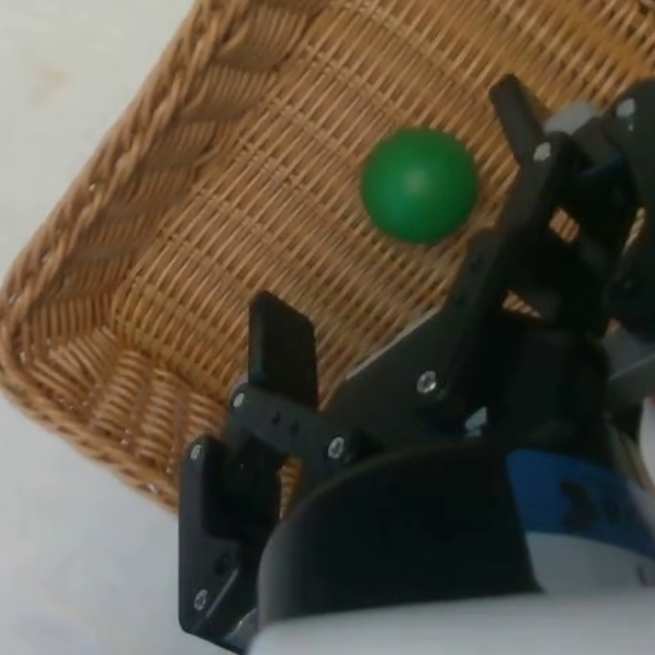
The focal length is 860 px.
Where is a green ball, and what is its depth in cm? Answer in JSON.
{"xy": [420, 174], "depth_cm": 33.0}
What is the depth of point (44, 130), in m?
0.38
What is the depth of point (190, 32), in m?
0.29
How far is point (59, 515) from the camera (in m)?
0.46
